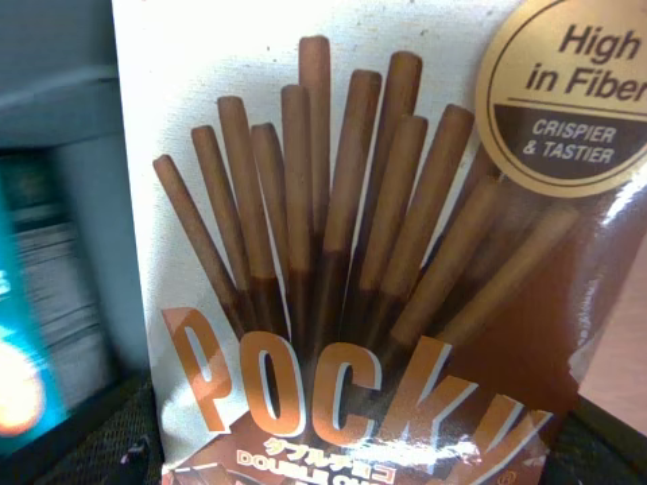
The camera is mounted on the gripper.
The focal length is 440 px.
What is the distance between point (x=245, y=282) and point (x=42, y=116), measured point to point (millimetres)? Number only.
154

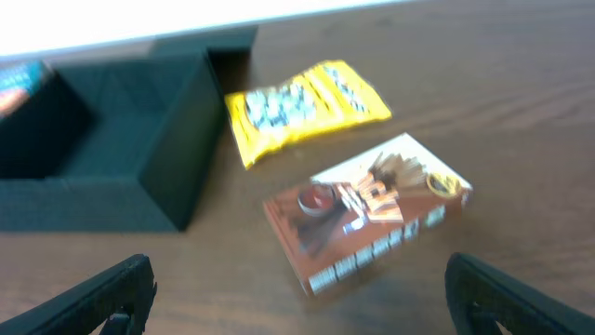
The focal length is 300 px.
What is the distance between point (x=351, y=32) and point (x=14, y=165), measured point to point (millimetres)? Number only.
468

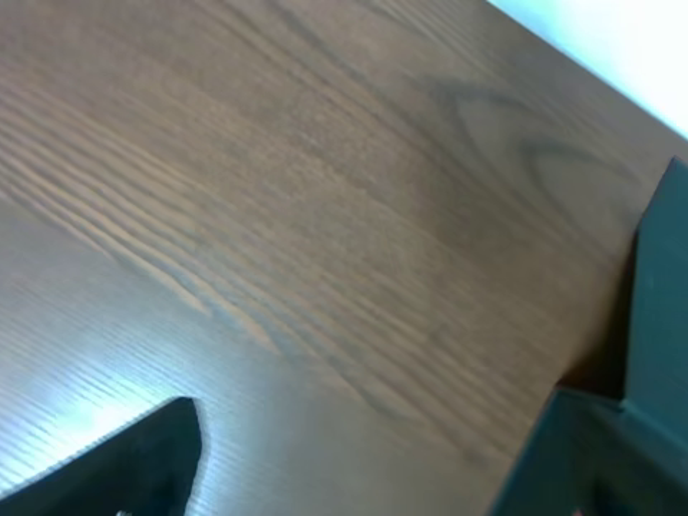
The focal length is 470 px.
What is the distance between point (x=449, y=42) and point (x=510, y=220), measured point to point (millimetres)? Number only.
163

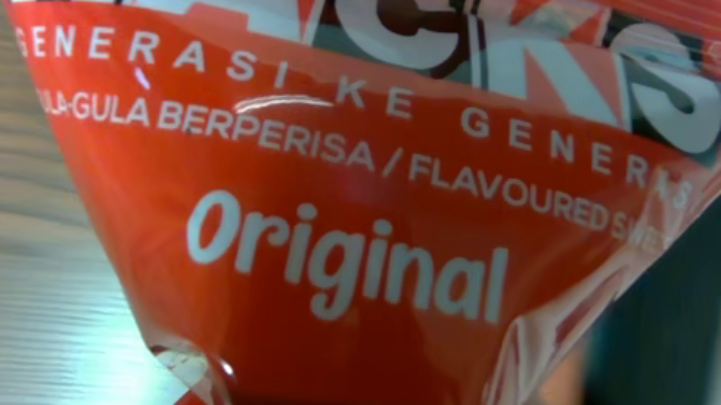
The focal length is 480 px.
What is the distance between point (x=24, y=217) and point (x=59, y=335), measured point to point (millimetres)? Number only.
61

